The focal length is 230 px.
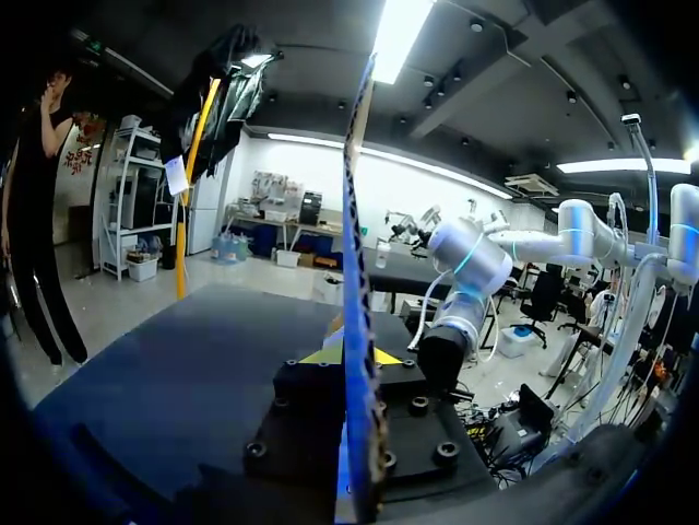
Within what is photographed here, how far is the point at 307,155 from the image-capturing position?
15.379 feet

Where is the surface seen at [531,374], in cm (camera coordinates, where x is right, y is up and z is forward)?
(181.4, -118.8, 156.2)

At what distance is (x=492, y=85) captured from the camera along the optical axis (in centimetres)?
171.3

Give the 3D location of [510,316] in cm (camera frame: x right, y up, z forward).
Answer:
(298.4, -112.3, 347.3)

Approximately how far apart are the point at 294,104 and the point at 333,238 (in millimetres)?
3045

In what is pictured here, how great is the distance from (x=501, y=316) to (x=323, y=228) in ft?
12.252

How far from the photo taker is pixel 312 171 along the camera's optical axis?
473.5cm

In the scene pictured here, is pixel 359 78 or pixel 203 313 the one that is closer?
pixel 203 313

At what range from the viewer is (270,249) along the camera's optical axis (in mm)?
4332

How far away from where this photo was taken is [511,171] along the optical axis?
424.0 cm

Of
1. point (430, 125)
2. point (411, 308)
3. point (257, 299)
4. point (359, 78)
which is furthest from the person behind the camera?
point (430, 125)

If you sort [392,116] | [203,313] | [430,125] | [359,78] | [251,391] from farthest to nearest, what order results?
[392,116], [430,125], [359,78], [203,313], [251,391]

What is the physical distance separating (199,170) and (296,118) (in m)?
4.056

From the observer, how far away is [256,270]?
3.430 m

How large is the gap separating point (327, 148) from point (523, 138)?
411.9 cm

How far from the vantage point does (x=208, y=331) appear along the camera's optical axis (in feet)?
1.402

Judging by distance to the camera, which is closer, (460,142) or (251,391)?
(251,391)

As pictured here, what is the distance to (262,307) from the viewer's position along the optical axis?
0.629 meters

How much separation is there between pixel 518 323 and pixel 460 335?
162.17 inches

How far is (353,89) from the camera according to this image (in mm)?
3266

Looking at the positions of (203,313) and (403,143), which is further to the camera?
(403,143)

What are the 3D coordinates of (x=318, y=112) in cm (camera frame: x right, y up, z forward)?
(-68.5, 300.5, 409.6)

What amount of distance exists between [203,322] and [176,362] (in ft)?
0.563
